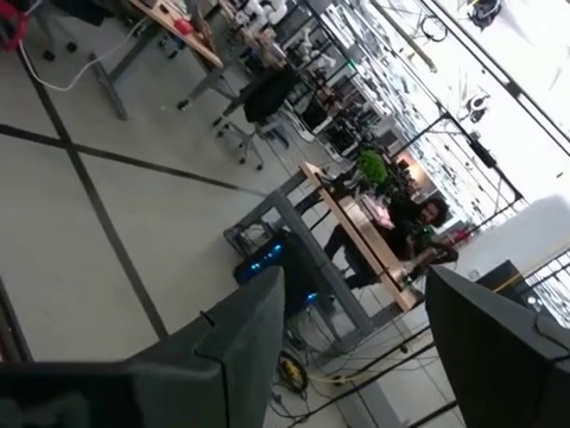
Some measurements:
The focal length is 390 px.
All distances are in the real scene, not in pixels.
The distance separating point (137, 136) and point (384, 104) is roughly 7.8 feet.
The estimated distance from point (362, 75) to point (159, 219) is 8.8 feet.
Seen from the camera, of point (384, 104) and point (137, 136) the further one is point (384, 104).
